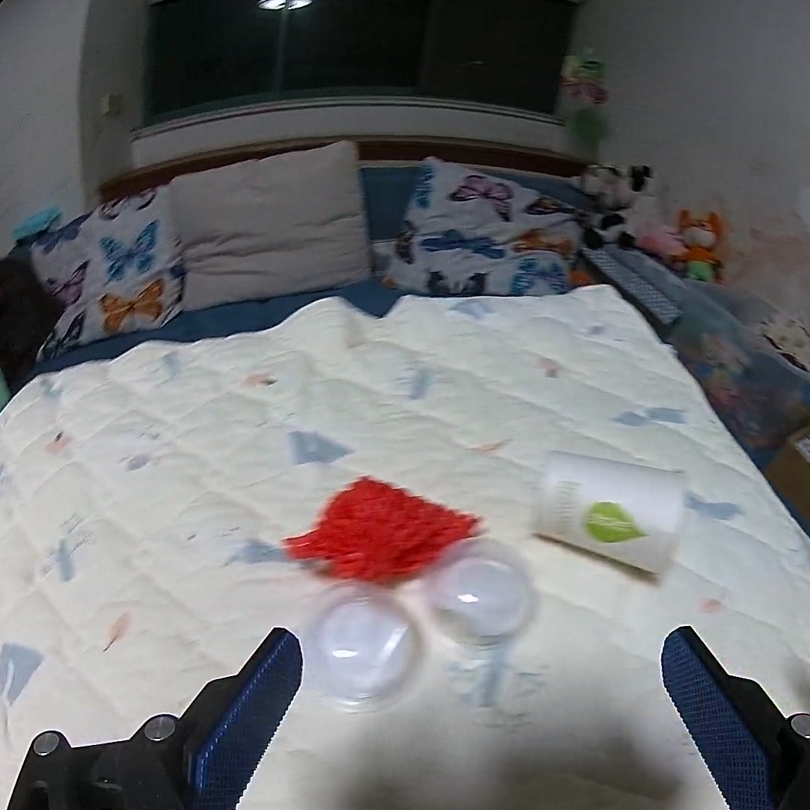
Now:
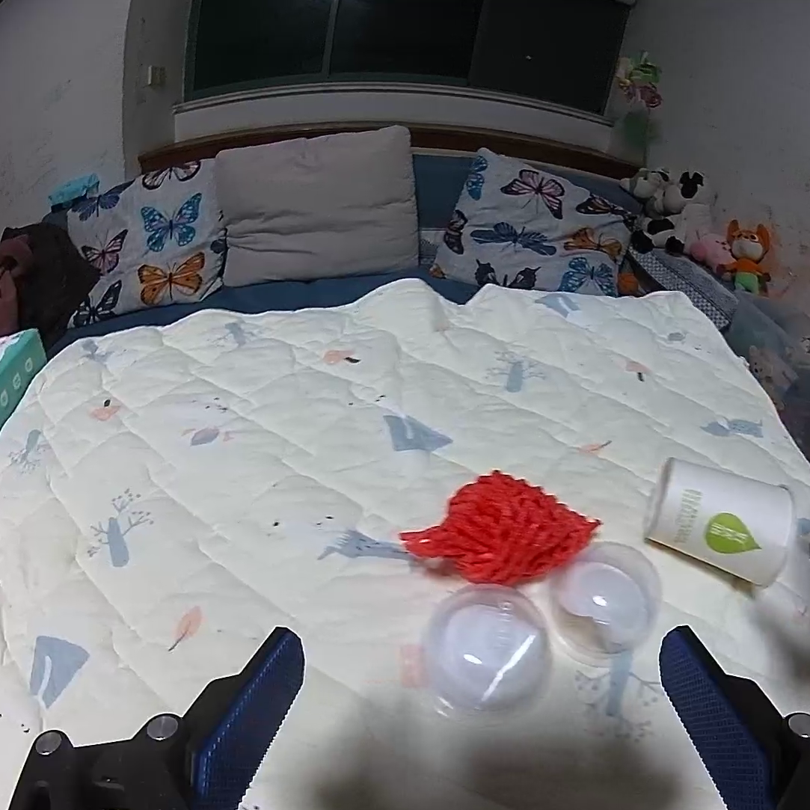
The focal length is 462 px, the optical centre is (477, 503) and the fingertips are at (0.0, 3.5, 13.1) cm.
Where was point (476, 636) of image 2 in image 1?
[351, 631]
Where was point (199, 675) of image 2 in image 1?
[128, 671]
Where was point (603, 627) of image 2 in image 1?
[471, 620]
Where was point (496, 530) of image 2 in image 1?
[357, 531]
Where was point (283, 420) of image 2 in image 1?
[205, 443]
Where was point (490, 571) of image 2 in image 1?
[358, 569]
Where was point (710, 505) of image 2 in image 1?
[591, 495]
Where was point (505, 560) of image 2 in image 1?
[369, 559]
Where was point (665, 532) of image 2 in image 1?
[547, 524]
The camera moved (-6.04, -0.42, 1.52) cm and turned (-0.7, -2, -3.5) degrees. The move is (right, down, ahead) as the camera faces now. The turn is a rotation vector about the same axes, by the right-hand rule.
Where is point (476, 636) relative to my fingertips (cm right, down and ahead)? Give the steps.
Match in image 1: (351, 631)
Lens distortion: small
Corrected for the turn = (351, 631) rotated by (0.7, 2, 3.5) degrees = (361, 616)
Parallax in x = 361 - 476 = -115 px
Pixels from centre = 361 - 477 = -116 px
Depth = (focal length · move right - pixels from centre · move ahead) / parallax = (462 · (-6.04) - (-116) · 1.52) / (-115) = (-2790.48 - (-176.32)) / (-115) = -2614.16 / (-115) = 22.7 cm
Right of the camera ≈ 0.0 cm
Down from the camera ≈ 6.7 cm
From the fingertips = (right, down, depth) - fingertips = (0.0, 6.7, 22.7) - (0.0, 3.5, 13.1) = (0.0, 3.2, 9.6) cm
Between the fingers? no
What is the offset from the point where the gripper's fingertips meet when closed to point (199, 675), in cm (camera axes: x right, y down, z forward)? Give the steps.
Match in image 1: (128, 671)
Lens distortion: too large to triangulate
Estimated depth ≈ 18.5 cm
Right of the camera ≈ -13.6 cm
Down from the camera ≈ 8.4 cm
From the fingertips = (right, down, depth) - fingertips = (-13.6, 8.4, 18.5) - (0.0, 3.5, 13.1) = (-13.6, 4.9, 5.4) cm
Between the fingers? no
